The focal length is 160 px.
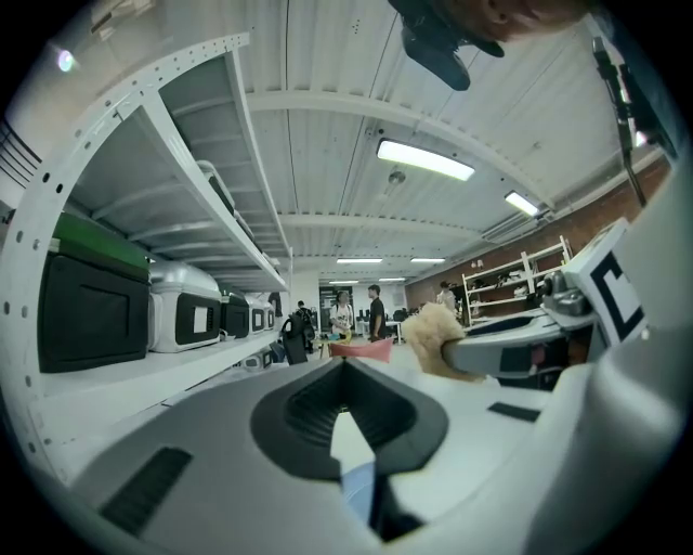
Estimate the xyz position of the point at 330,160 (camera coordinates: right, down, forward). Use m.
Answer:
(-0.162, -1.391, 1.695)

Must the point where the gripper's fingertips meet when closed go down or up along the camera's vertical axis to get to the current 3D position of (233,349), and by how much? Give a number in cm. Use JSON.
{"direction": "down", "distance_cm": 17.0}

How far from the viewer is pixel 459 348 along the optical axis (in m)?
0.120

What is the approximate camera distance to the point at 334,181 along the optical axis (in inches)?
79.69

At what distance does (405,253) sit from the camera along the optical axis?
186.17 inches

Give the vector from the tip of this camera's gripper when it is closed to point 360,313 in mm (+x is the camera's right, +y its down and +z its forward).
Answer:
(534, 1177, 5560)

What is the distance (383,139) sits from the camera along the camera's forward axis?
1.138m

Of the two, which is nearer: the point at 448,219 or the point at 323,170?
the point at 323,170

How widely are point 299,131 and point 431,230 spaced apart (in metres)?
3.057

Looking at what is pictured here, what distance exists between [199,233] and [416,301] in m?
6.206

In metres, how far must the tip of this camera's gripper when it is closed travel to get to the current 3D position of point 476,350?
0.099

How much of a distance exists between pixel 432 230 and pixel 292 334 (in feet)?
11.221

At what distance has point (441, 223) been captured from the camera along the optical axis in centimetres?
320.4

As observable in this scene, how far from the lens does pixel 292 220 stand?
8.525 feet

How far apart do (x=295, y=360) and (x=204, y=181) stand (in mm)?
1065

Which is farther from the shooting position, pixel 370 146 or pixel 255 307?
pixel 370 146

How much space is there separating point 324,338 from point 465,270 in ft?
15.742

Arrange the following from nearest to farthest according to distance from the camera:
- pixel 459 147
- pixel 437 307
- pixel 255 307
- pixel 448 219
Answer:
1. pixel 437 307
2. pixel 255 307
3. pixel 459 147
4. pixel 448 219

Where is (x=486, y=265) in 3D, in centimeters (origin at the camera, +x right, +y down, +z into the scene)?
(416.4, -40.3, 393.2)

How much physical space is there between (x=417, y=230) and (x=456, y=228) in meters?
1.213

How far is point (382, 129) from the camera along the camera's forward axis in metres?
1.302

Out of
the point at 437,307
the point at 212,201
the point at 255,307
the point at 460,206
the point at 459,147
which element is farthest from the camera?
the point at 460,206

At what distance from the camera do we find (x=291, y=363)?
3.147 ft

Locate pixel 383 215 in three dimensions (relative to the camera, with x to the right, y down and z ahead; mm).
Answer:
(728, -1180, 2891)

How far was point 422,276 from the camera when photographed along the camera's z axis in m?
5.764

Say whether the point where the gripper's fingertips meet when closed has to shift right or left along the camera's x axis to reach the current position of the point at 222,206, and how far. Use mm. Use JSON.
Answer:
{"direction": "left", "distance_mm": 360}

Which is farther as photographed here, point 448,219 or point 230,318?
point 448,219
